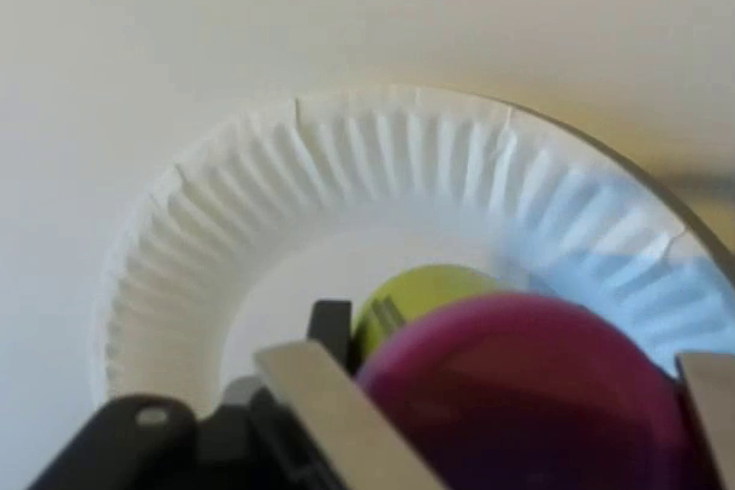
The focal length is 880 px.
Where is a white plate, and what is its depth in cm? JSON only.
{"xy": [361, 183], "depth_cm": 26.5}
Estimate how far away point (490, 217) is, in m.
0.251
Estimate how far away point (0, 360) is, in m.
0.374
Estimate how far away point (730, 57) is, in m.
0.217
